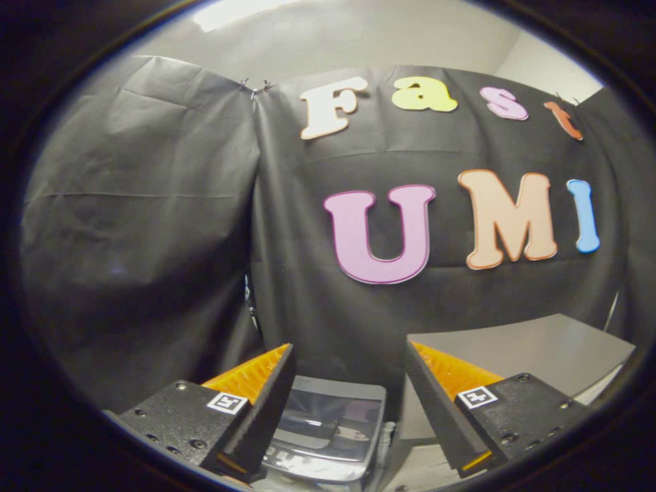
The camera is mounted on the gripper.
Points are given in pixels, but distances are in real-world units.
<question>What distance is there between the point at (190, 263) and the point at (402, 307)?</question>
<answer>59.9 centimetres</answer>
<question>Could you check which is nearer to the camera, the point at (426, 111) or the point at (523, 292)?</question>
<answer>The point at (523, 292)</answer>
<question>How far is the point at (291, 221) to the point at (523, 292)?</question>
<answer>75.8 centimetres</answer>
